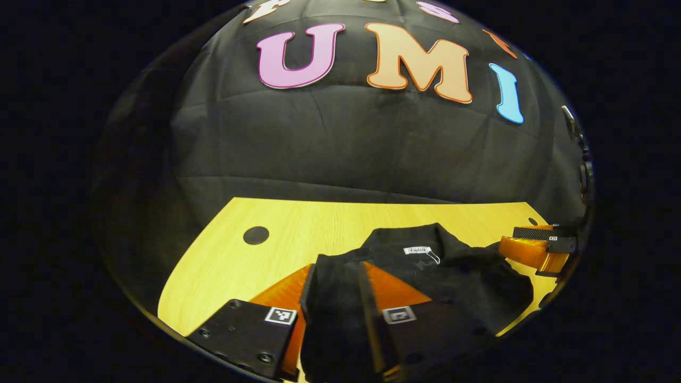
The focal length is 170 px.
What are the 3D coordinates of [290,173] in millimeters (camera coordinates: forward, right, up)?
(469, -144, 66)

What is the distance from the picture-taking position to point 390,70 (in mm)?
310

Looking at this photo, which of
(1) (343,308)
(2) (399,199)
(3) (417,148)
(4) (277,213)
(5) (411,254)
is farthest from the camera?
(2) (399,199)

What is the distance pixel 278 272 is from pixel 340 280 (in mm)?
91

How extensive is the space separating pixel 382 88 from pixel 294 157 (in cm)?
32.4

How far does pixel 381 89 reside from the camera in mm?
345

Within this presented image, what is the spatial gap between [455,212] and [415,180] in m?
0.156

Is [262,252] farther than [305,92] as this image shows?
No

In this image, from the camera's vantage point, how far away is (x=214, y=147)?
42.2 centimetres

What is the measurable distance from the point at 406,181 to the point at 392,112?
221 millimetres

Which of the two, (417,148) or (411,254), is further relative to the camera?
(417,148)

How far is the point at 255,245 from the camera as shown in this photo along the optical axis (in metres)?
0.250

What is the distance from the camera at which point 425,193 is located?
0.466m

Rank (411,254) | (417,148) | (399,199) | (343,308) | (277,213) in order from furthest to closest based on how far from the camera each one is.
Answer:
1. (399,199)
2. (417,148)
3. (277,213)
4. (411,254)
5. (343,308)

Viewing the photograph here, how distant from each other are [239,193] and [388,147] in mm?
499

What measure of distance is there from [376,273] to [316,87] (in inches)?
18.17

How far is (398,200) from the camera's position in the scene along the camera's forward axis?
19.26 inches

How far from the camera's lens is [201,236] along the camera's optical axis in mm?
244

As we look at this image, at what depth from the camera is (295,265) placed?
223 mm

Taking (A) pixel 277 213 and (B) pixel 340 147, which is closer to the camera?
(A) pixel 277 213

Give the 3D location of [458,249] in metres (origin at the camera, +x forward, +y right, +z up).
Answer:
(0.206, 0.189, -0.102)

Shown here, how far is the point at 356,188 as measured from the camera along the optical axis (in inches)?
18.95

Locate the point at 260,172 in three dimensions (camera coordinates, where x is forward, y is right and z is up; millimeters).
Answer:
(470, -245, 74)
